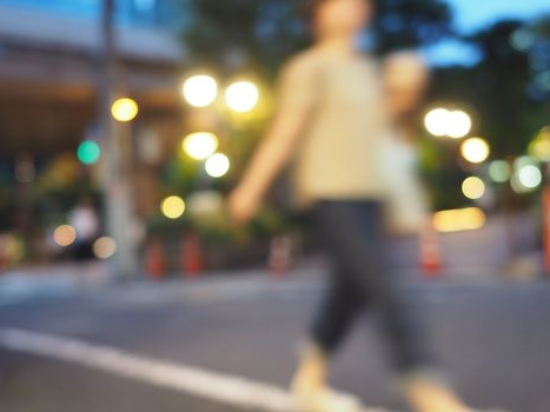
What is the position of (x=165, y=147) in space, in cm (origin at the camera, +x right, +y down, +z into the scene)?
(-533, -284, 3500)

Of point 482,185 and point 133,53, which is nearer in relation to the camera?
point 133,53

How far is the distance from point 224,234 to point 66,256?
526 inches

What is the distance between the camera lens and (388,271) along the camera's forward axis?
2573 mm

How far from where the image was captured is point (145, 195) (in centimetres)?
3637

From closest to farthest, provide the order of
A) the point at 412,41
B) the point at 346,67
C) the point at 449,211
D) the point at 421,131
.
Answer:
the point at 346,67, the point at 412,41, the point at 421,131, the point at 449,211

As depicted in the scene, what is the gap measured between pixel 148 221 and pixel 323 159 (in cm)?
1555

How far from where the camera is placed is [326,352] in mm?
2828

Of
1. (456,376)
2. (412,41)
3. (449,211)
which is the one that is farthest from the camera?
(449,211)

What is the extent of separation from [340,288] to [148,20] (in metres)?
30.6

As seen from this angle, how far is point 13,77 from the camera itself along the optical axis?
84.7 feet

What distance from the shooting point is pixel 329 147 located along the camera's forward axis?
2711 millimetres

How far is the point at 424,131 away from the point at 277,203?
5.84m

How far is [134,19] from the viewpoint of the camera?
31058mm

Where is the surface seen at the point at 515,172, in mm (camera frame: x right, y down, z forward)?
(8273, -1156, 24757)

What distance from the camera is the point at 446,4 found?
15.4m

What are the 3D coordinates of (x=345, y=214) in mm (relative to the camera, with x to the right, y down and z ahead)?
(257, 32, 2613)

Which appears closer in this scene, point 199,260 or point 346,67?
point 346,67

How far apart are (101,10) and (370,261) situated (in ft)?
42.6

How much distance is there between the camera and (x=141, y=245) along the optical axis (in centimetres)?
1742

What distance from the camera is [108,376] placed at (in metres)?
4.62

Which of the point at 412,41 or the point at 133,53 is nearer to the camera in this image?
the point at 412,41

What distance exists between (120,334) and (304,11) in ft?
14.0
